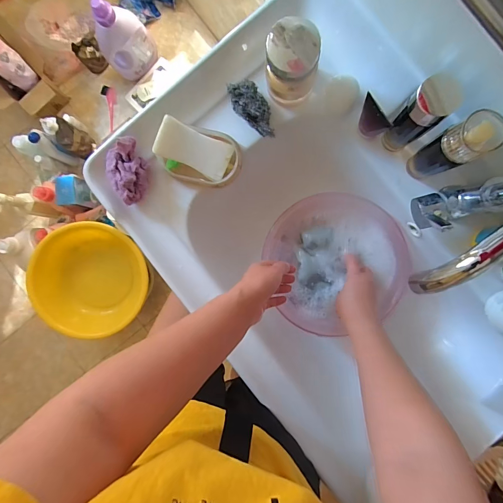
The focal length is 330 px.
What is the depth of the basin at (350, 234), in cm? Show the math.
Opposite edges: (262, 259), (411, 259)
True size ≈ 25.9 cm
Apparent size = 411 − 262 = 149 px
Distance from the camera = focal length × true size ÷ apparent size = 330 × 25.9 ÷ 149 = 57.4 cm
